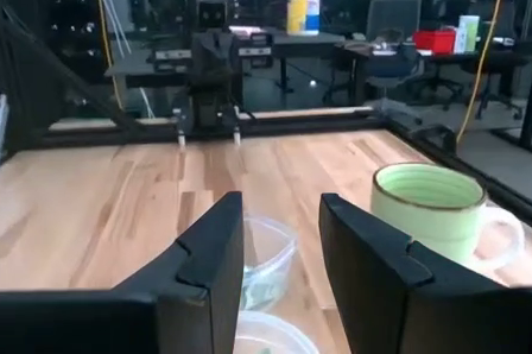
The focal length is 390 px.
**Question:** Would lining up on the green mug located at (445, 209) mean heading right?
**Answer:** yes

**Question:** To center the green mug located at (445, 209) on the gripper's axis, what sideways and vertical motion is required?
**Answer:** right: 5.4 in, then down: 3.7 in

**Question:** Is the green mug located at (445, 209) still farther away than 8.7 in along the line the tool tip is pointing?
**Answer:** no

